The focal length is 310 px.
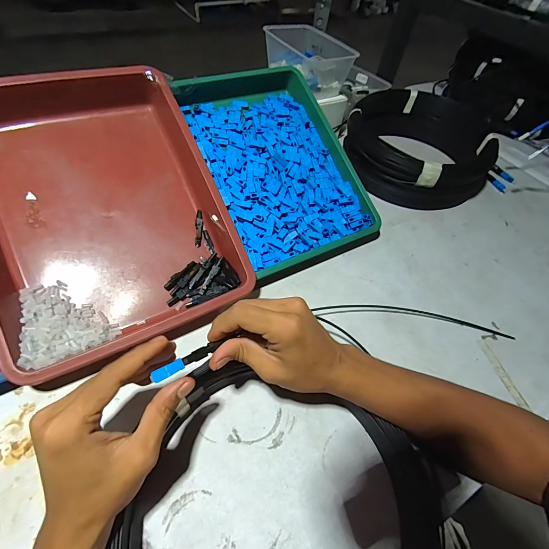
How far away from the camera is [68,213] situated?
0.386 meters

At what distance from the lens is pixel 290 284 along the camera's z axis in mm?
427

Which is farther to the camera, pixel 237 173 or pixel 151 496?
pixel 237 173

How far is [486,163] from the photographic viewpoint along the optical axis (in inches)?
21.78

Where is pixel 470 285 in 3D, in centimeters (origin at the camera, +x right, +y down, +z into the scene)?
(28.9, 1.7, 45.3)

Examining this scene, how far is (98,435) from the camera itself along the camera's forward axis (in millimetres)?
207

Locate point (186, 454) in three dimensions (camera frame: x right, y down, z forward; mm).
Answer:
(-85, 174, 296)

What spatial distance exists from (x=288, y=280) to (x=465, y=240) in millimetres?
315

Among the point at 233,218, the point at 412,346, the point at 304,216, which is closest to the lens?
the point at 412,346

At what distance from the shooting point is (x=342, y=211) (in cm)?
47.7

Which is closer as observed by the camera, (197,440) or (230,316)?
(230,316)

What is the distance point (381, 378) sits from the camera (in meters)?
0.274

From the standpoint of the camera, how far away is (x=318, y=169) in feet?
1.635

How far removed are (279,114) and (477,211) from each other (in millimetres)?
394

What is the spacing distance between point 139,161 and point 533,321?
58.5 cm

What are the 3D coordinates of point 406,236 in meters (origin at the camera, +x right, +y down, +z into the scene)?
(0.213, -0.062, 0.496)

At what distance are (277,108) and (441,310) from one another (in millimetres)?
406

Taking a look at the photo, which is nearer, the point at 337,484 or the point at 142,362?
the point at 142,362

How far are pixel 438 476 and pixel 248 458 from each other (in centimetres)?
18.5

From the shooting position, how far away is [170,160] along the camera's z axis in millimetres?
443

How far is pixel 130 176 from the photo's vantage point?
0.424 metres

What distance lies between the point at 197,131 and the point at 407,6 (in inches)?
25.54

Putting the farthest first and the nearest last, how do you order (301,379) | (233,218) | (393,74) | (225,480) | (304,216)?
(393,74), (304,216), (233,218), (225,480), (301,379)
